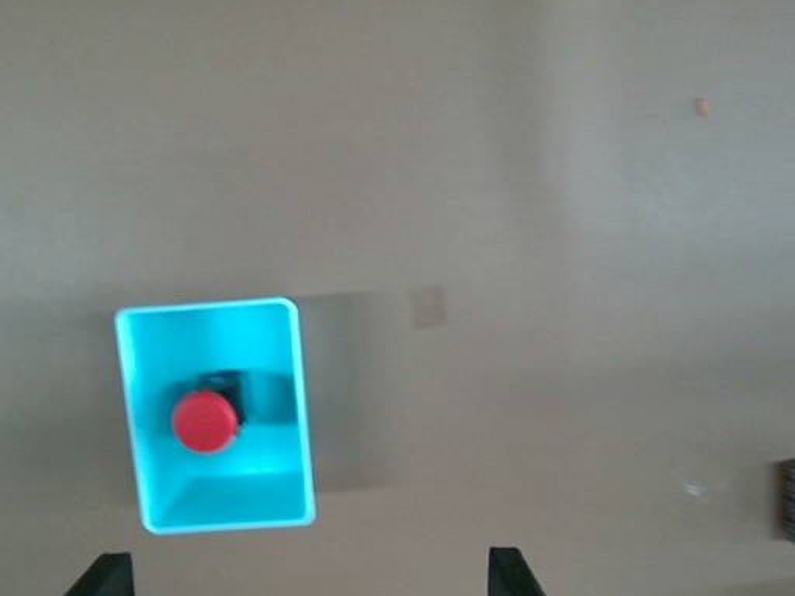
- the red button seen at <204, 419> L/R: left
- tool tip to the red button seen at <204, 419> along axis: 199 millimetres
